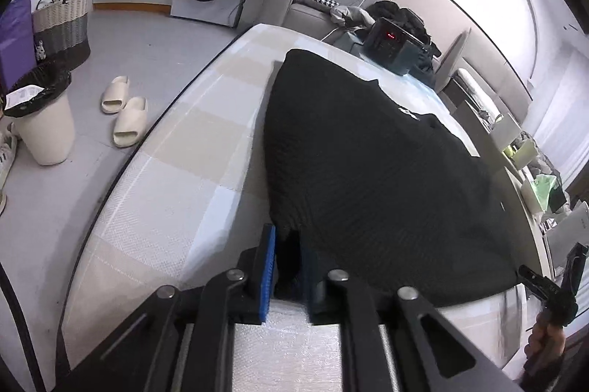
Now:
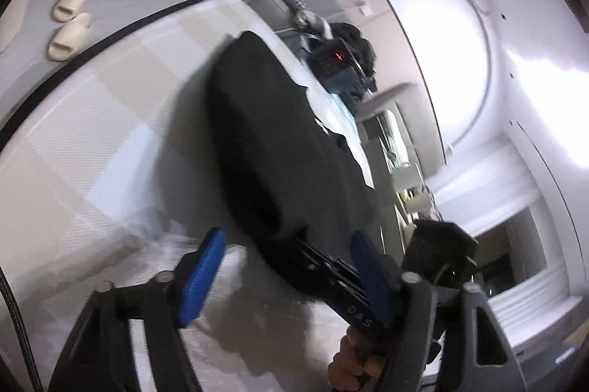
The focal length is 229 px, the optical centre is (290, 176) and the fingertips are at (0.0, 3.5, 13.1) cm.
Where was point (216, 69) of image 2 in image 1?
[276, 99]
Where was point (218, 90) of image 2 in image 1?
[285, 120]
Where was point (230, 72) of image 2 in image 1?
[292, 97]
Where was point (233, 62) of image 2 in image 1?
[291, 86]
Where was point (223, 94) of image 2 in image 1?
[292, 121]
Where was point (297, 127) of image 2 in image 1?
[383, 123]
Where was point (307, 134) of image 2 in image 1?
[396, 127]
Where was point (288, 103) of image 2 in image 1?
[364, 103]
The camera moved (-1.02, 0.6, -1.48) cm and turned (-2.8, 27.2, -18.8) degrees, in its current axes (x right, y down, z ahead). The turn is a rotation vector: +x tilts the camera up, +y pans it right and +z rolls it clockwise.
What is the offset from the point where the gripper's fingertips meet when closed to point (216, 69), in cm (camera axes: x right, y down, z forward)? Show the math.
Match in image 1: (276, 99)
Lens distortion: too large to triangulate
Estimated depth ≈ 25.2 cm
Right of the camera ≈ -9.2 cm
Down from the camera ≈ -13.3 cm
From the fingertips = (right, down, depth) − fingertips = (-9.2, -13.3, 25.2) − (0.0, 3.5, 13.1) = (-9.2, -16.8, 12.1) cm
Between the fingers? no
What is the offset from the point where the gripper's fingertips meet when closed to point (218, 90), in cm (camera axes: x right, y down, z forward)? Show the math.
Match in image 1: (285, 120)
Lens distortion: too large to triangulate
Estimated depth ≈ 22.2 cm
Right of the camera ≈ -7.7 cm
Down from the camera ≈ -9.1 cm
From the fingertips = (right, down, depth) − fingertips = (-7.7, -9.1, 22.2) − (0.0, 3.5, 13.1) = (-7.7, -12.6, 9.1) cm
Between the fingers? no
